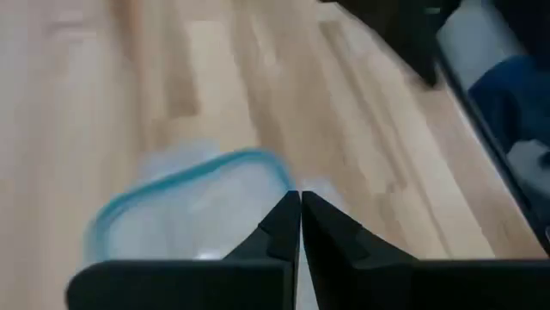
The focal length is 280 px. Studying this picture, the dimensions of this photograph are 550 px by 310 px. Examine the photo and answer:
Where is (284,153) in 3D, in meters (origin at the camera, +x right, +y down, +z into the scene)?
(0.006, -0.003, 0.271)

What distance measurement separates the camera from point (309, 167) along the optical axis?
10.59 inches

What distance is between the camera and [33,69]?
268 millimetres

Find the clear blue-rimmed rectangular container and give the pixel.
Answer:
[190,207]

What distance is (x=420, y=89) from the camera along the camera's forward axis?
0.327 metres

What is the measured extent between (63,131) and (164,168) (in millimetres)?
98

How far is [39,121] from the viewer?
0.813ft

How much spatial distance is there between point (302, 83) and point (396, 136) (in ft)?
0.380

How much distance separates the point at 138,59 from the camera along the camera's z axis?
29.0cm

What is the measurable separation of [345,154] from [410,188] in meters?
0.073

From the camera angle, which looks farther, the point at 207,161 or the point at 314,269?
the point at 207,161

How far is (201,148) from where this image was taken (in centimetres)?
26.0

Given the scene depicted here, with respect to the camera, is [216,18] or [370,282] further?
[216,18]

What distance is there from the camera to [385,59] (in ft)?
1.115

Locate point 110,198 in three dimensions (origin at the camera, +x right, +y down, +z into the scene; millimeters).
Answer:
(-139, 34, 231)

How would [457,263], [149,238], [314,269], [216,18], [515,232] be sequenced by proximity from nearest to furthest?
[457,263], [314,269], [149,238], [515,232], [216,18]

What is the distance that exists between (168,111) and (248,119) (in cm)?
7.8

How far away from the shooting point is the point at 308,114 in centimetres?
29.3
